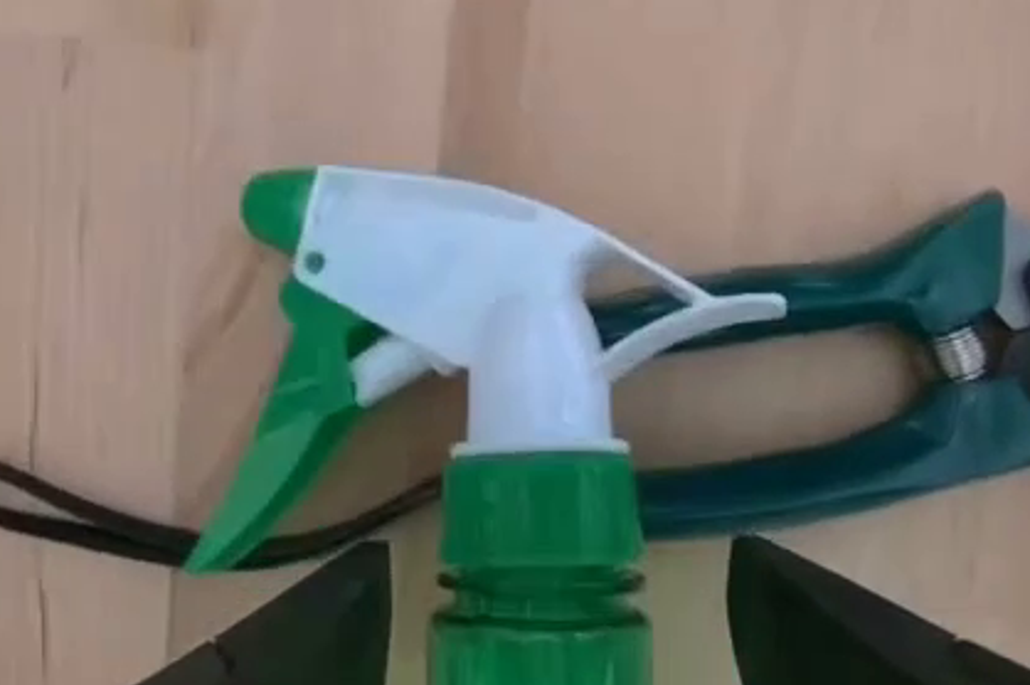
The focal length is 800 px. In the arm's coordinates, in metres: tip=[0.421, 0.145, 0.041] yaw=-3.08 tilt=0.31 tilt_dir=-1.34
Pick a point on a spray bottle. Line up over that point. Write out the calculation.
Spray bottle: at (533, 654)
Going straight down, the gripper lands at: (565, 571)
Error right in the image ≈ -0.005 m
Error up in the image ≈ -0.010 m
Image right, in the arm's axes = (cos(yaw), sin(yaw)) = (cos(-3.08), sin(-3.08)) = (-0.998, -0.062)
Image up, in the arm's axes = (-sin(yaw), cos(yaw)) = (0.062, -0.998)
Move = error right × image right + error up × image up = -0.005 × (-0.998, -0.062) + (-0.010) × (0.062, -0.998) = (0.004, 0.010) m
Target = tip + move = (0.421, 0.145) + (0.004, 0.010) = (0.425, 0.155) m
Distance to move = √(0.004² + 0.010²) = 0.011 m
Already lined up (within 0.02 m)? 0.011 < 0.02, so yes
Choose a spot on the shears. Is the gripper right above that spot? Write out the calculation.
Shears: at (959, 442)
Going straight down, the gripper lands at: (565, 571)
Error right in the image ≈ 0.070 m
Error up in the image ≈ 0.016 m
Image right, in the arm's axes = (cos(yaw), sin(yaw)) = (cos(-3.08), sin(-3.08)) = (-0.998, -0.062)
Image up, in the arm's axes = (-sin(yaw), cos(yaw)) = (0.062, -0.998)
Move = error right × image right + error up × image up = 0.070 × (-0.998, -0.062) + 0.016 × (0.062, -0.998) = (-0.069, -0.020) m
Target = tip + move = (0.421, 0.145) + (-0.069, -0.020) = (0.352, 0.125) m
Distance to move = √((-0.069)² + (-0.020)²) = 0.072 m
Lined up (within 0.02 m)? 0.072 ≥ 0.02, so no
